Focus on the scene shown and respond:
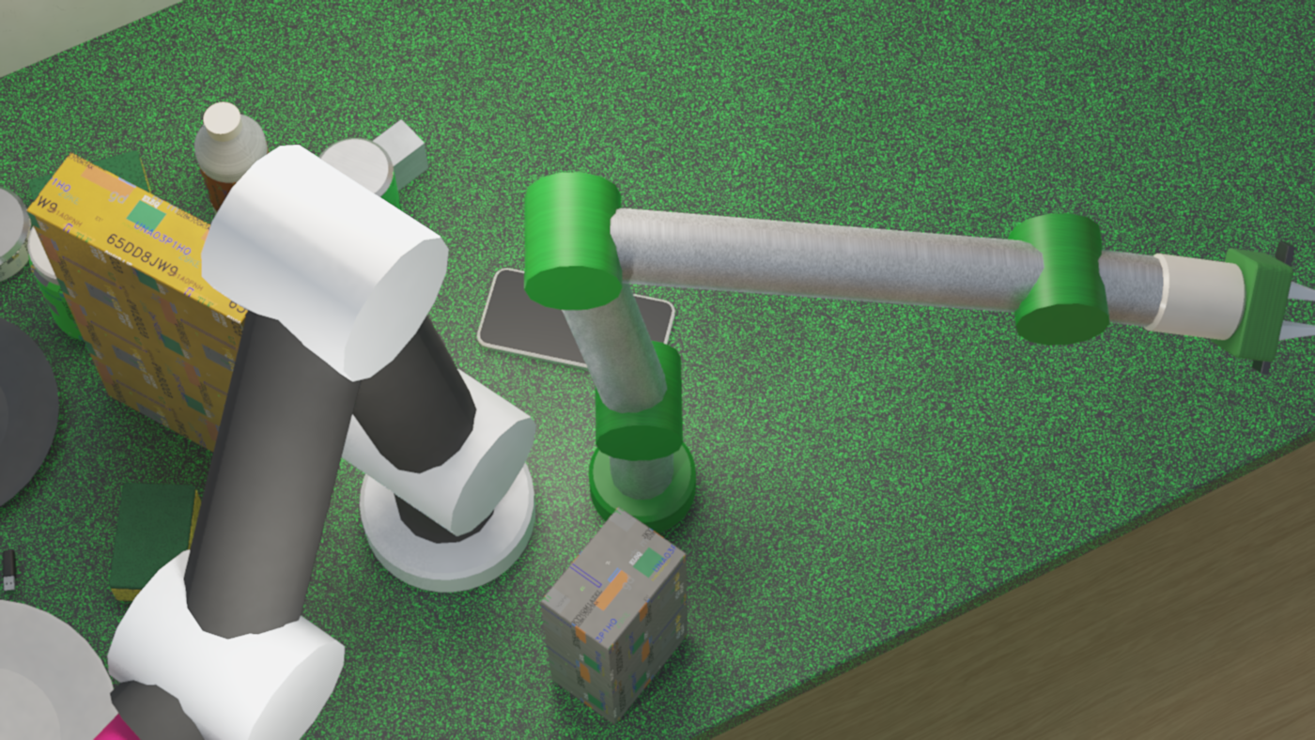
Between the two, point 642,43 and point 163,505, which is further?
point 642,43

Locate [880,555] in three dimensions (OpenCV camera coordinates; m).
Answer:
(0.182, 0.152, 2.286)

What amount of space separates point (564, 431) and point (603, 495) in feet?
0.29

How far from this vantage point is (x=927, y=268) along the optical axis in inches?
77.22

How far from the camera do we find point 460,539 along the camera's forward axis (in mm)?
2255

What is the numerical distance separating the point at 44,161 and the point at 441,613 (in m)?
0.56

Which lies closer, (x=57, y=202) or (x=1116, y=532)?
(x=57, y=202)

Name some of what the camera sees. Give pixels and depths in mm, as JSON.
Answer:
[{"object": "block", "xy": [404, 152], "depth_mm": 2409}, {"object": "plug", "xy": [8, 570], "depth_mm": 2279}]

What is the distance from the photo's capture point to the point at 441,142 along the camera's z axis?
96.97 inches

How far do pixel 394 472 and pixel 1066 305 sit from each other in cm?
52.9

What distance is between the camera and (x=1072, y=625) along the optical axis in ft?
9.90

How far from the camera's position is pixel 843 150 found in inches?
96.59

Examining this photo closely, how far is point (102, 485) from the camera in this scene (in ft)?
7.62

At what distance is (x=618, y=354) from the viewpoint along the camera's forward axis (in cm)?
203.5

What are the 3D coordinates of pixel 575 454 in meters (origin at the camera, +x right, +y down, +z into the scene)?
(-0.068, 0.070, 2.330)

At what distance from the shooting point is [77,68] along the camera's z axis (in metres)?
2.50

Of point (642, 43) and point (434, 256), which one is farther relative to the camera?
point (642, 43)

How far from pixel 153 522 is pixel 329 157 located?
1.094 ft
